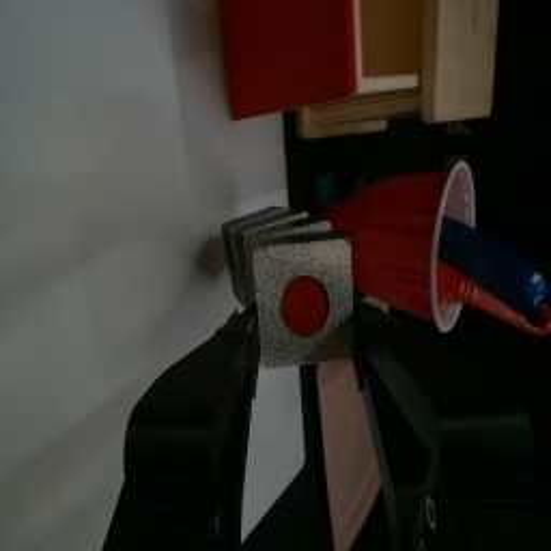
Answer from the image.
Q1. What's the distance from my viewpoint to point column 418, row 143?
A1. Approximately 49.7 cm.

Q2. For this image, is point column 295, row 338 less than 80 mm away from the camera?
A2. No.

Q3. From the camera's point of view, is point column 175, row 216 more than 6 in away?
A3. Yes.

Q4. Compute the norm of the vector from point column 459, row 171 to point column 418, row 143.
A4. Approximately 25.8 cm.

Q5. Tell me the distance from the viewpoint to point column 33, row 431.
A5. Approximately 15.4 cm.

